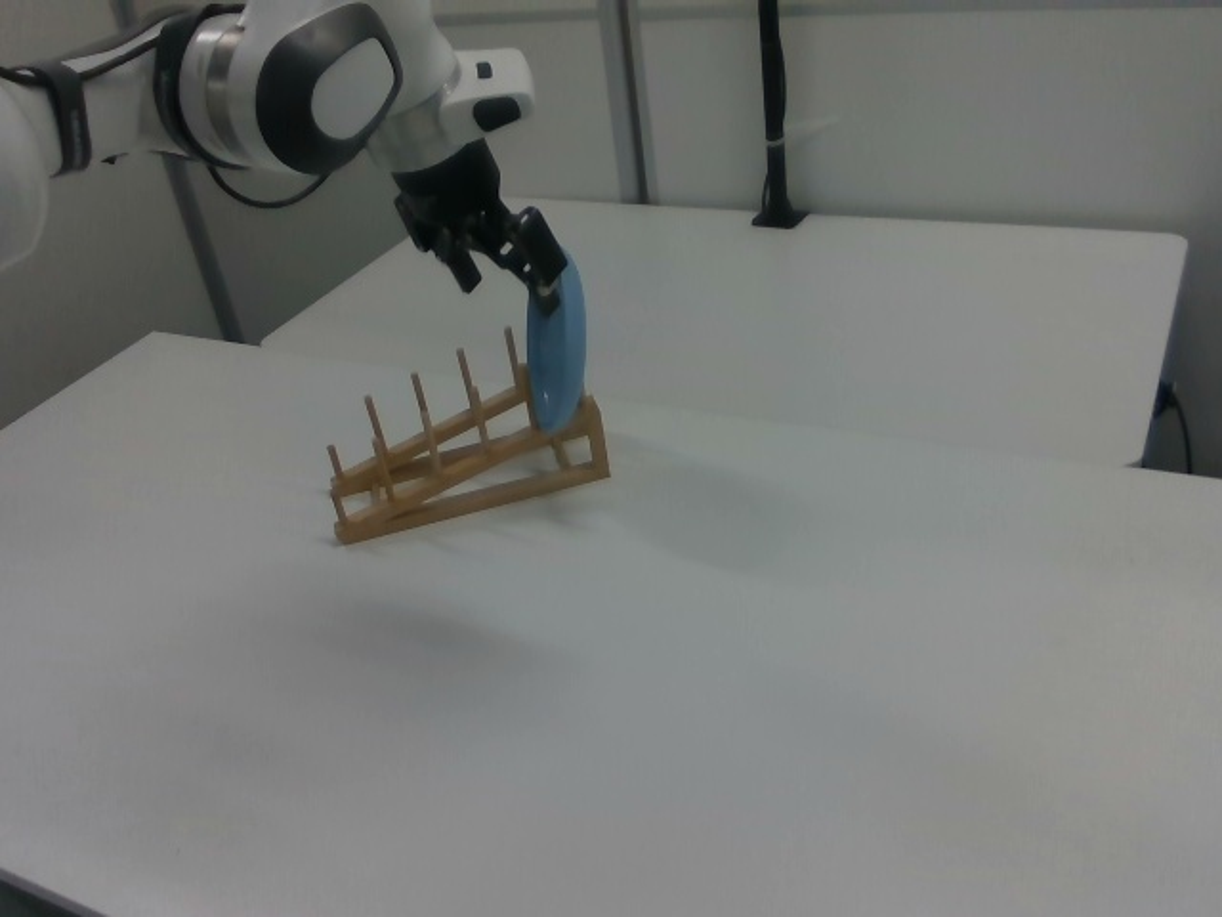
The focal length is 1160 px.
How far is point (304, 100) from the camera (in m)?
0.698
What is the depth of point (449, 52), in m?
0.806
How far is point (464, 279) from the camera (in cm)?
99.5
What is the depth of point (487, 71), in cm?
82.4
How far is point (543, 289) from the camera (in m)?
0.925
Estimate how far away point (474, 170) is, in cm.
85.5
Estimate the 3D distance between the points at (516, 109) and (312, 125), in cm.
16.6
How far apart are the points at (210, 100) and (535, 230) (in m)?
0.254
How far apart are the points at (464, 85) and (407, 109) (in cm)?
4.7
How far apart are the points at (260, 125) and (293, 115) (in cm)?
2.1
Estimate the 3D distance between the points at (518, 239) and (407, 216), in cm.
12.6
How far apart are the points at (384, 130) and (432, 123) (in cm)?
3.3
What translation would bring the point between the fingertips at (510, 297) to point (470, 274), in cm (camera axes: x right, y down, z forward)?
-3.6, -2.2, 1.6
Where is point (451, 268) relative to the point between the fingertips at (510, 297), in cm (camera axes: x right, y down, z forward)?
-5.0, -2.4, -0.4
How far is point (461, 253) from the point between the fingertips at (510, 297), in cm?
5.6
